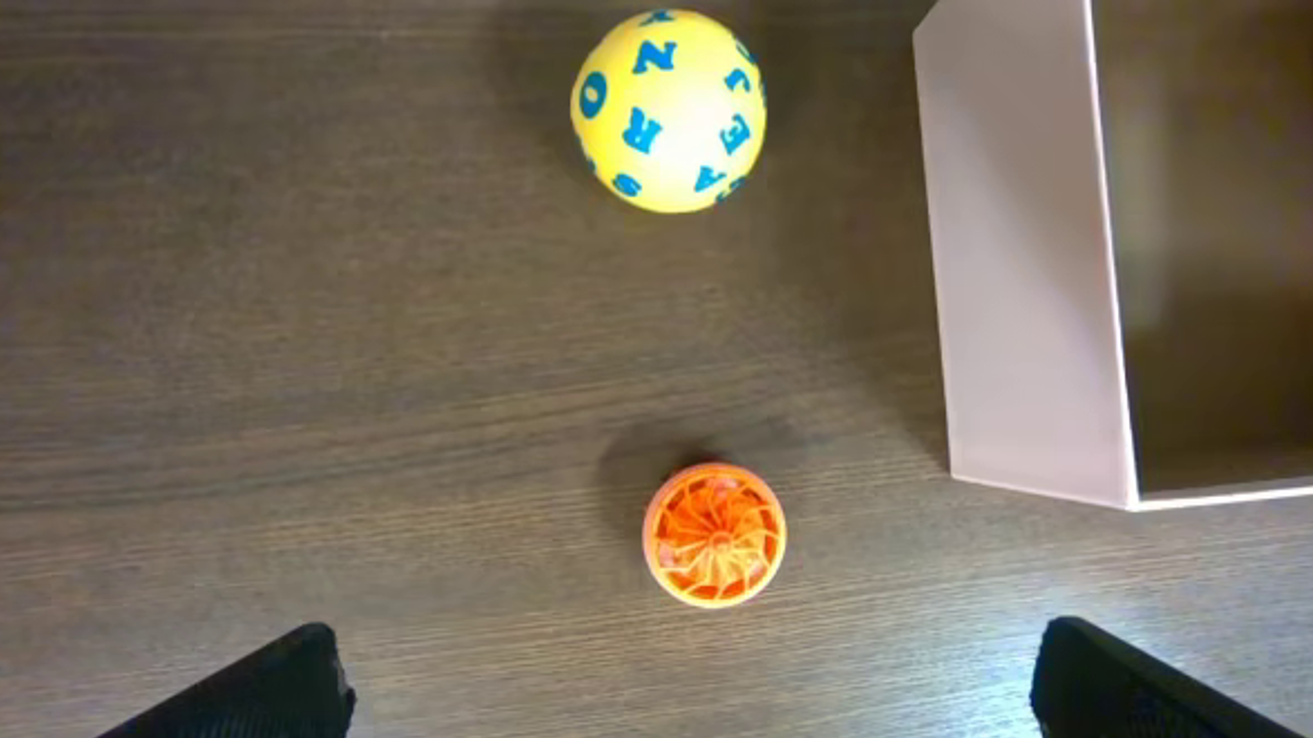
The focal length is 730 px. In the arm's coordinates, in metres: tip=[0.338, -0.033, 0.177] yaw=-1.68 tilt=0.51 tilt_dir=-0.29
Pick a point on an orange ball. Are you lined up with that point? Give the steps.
Orange ball: pixel (716, 535)
Where the gripper would land: (647, 520)
Error right in the image ~ 0.024 m
Error up in the image ~ -0.004 m
Image right, in the arm's axes = (cos(yaw), sin(yaw)) = (cos(-1.68), sin(-1.68)) = (-0.109, -0.994)
Image up, in the arm's axes = (-sin(yaw), cos(yaw)) = (0.994, -0.109)
Move = error right * image right + error up * image up = 0.024 * (-0.109, -0.994) + (-0.004) * (0.994, -0.109) = (-0.007, -0.023) m
Goal = tip + move = (0.338, -0.033) + (-0.007, -0.023) = (0.331, -0.056) m
Distance to move = sqrt((-0.007)**2 + (-0.023)**2) = 0.024 m
Lined up (within 0.02 m)? 0.024 >= 0.02, so no
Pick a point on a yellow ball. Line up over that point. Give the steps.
Yellow ball: pixel (667, 110)
Where the gripper would land: (647, 520)
Error right in the image ~ 0.003 m
Error up in the image ~ 0.131 m
Image right, in the arm's axes = (cos(yaw), sin(yaw)) = (cos(-1.68), sin(-1.68)) = (-0.109, -0.994)
Image up, in the arm's axes = (-sin(yaw), cos(yaw)) = (0.994, -0.109)
Move = error right * image right + error up * image up = 0.003 * (-0.109, -0.994) + 0.131 * (0.994, -0.109) = (0.130, -0.017) m
Goal = tip + move = (0.338, -0.033) + (0.130, -0.017) = (0.468, -0.050) m
Distance to move = sqrt(0.130**2 + (-0.017)**2) = 0.131 m
Already lined up (within 0.02 m)? 0.131 >= 0.02, so no
